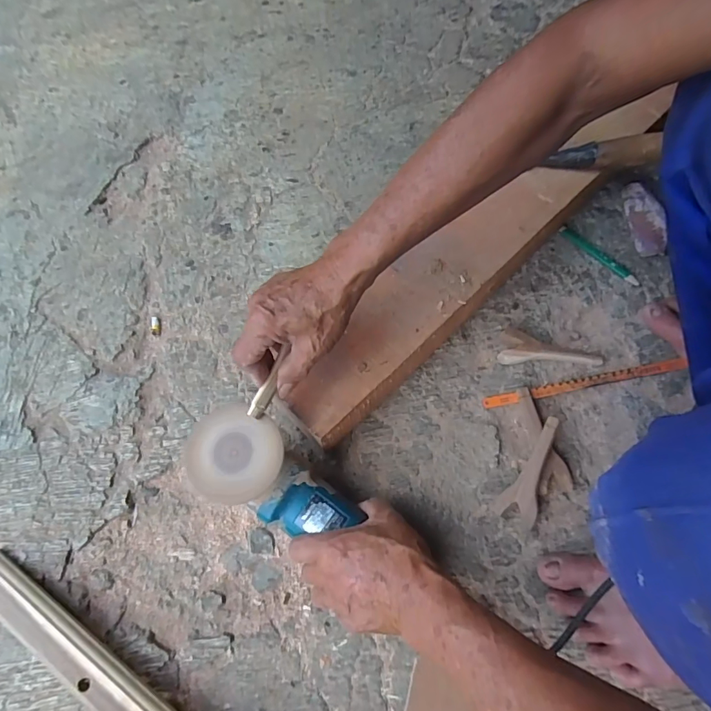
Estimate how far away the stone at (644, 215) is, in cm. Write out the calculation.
Edge pixels: (634, 182), (658, 255)
Real size ≈ 10.4 cm
Apparent size = √((658 − 634)² + (255 − 182)²) = 77 px
Focal length ≈ 450 px
Distance from the camera = focal length × real size / apparent size = 450 × 10.4 / 77 = 60.8 cm
